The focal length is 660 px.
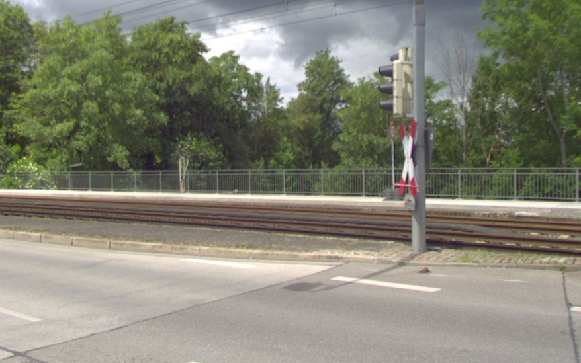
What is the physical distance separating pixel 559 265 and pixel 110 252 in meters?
7.53

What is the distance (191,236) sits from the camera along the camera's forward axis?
13.3 metres

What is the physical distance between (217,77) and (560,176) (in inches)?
1300

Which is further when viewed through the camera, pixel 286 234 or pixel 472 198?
pixel 472 198

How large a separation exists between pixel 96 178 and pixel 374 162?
24376mm

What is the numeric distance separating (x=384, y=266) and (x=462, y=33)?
22.9m

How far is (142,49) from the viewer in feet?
182

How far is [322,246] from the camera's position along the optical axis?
37.5ft

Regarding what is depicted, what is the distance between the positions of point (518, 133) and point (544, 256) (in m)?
19.7

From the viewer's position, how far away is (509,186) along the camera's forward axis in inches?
1122

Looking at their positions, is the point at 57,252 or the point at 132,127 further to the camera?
the point at 132,127

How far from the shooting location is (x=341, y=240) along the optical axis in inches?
485

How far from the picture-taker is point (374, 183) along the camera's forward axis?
95.5ft

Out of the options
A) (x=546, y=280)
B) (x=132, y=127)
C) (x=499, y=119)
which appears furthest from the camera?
(x=132, y=127)

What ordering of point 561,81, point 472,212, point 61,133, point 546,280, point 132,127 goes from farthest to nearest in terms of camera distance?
point 132,127 > point 61,133 > point 561,81 > point 472,212 > point 546,280

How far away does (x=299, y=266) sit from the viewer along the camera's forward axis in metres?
10.1

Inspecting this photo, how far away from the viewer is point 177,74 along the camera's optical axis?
5144cm

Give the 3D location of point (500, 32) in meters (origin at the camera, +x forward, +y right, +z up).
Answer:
(27.04, 8.25, 5.76)

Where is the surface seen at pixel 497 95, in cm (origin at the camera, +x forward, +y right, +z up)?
(3127, 938, 385)

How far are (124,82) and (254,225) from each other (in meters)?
33.7

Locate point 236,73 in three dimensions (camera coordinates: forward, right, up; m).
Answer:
(62.15, -5.22, 9.94)

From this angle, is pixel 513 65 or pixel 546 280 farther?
pixel 513 65

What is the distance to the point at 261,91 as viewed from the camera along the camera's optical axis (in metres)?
67.7
